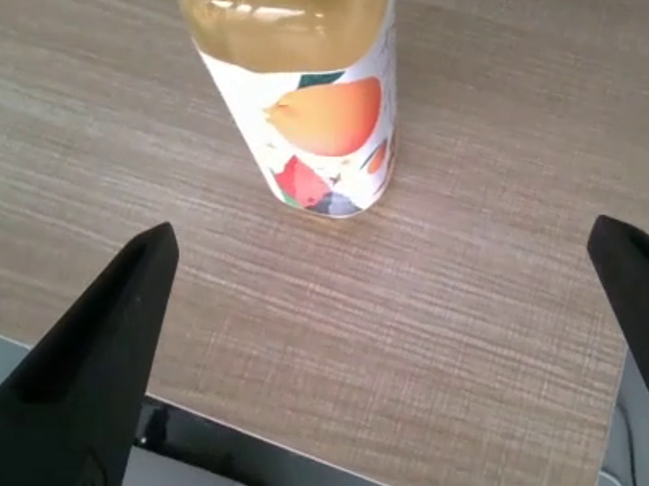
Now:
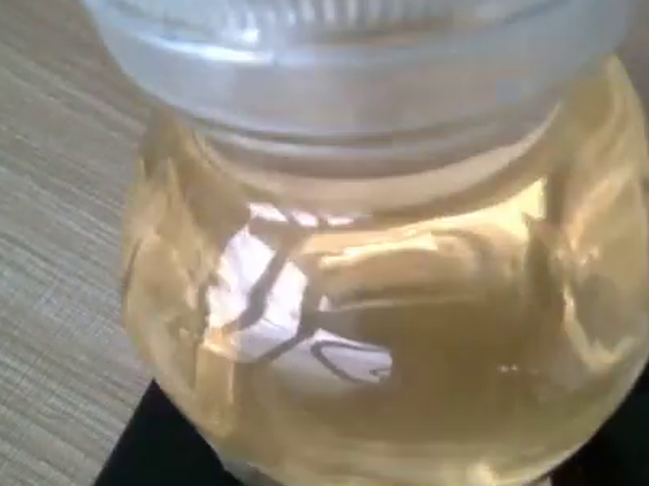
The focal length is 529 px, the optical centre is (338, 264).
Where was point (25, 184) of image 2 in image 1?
[59, 58]
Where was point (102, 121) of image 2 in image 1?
[98, 7]
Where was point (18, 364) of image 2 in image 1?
[82, 161]
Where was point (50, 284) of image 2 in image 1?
[90, 114]
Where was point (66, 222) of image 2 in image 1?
[91, 75]
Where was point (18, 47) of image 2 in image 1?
out of view
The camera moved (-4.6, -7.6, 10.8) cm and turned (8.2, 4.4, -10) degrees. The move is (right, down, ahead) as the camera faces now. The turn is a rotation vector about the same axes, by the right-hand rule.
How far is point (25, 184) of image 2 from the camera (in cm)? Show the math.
Same point in image 1: (59, 58)
Lens distortion: small
Without the rotation = (59, 58) rotated by (-8.2, -4.4, 10) degrees = (55, 87)
Disparity in y = 87 - 184 = -97 px
Pixels from centre = 87 - 264 = -177 px
Depth = (focal length × move down - pixels from centre × move ahead) / disparity = (529 × (-7.6) - (-177) × 10.8) / (-97) = (-4020.4 - (-1911.6)) / (-97) = -2108.8 / (-97) = 21.7 cm
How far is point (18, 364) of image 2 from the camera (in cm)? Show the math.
Same point in image 1: (82, 161)
Lens distortion: small
Without the rotation = (82, 161) rotated by (-8.2, -4.4, 10) degrees = (53, 188)
Disparity in y = 188 - 364 = -176 px
Pixels from centre = 188 - 264 = -76 px
Depth = (focal length × move down - pixels from centre × move ahead) / disparity = (529 × (-7.6) - (-76) × 10.8) / (-176) = (-4020.4 - (-820.8)) / (-176) = -3199.6 / (-176) = 18.2 cm
